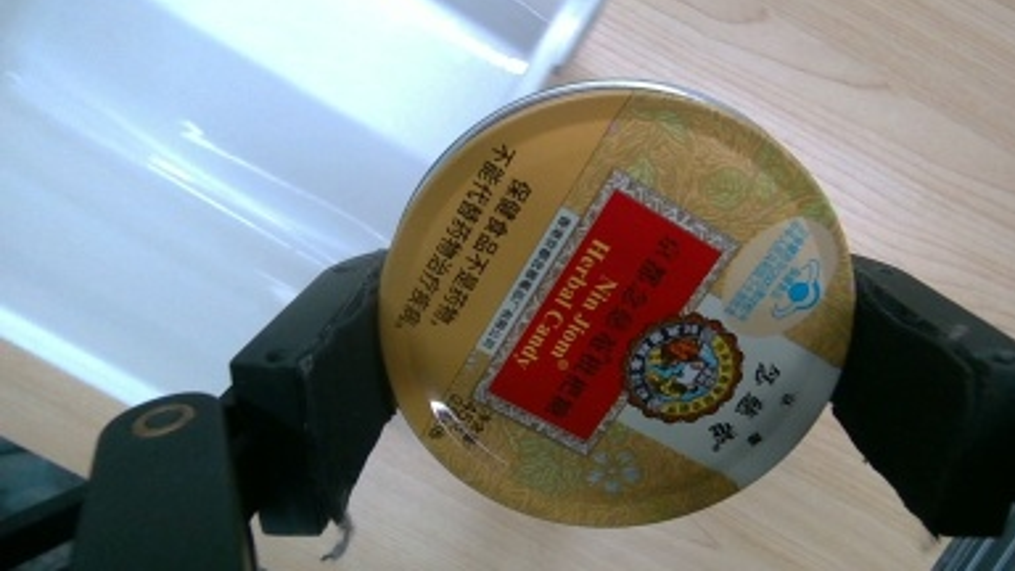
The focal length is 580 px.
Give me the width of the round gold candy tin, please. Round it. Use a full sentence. The physical width of the round gold candy tin comes out to 6 centimetres.
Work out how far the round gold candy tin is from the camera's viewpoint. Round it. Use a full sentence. The image puts the round gold candy tin at a depth of 7 centimetres.
